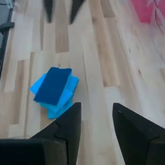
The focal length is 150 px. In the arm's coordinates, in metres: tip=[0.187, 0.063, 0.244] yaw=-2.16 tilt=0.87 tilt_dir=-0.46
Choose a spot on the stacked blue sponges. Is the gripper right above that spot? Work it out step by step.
Stacked blue sponges: at (54, 91)
Going straight down, the gripper lands at: (104, 145)
Gap right in the image ≈ -0.103 m
Gap up in the image ≈ 0.106 m
Image right, in the arm's axes = (cos(yaw), sin(yaw)) = (cos(-2.16), sin(-2.16)) = (-0.556, -0.831)
Image up, in the arm's axes = (-sin(yaw), cos(yaw)) = (0.831, -0.556)
Move = gap right × image right + gap up × image up = -0.103 × (-0.556, -0.831) + 0.106 × (0.831, -0.556) = (0.145, 0.027) m
New position = tip + move = (0.187, 0.063) + (0.145, 0.027) = (0.332, 0.090) m
Distance to move = √(0.145² + 0.027²) = 0.147 m
Lined up (within 0.02 m)? 0.147 ≥ 0.02, so no
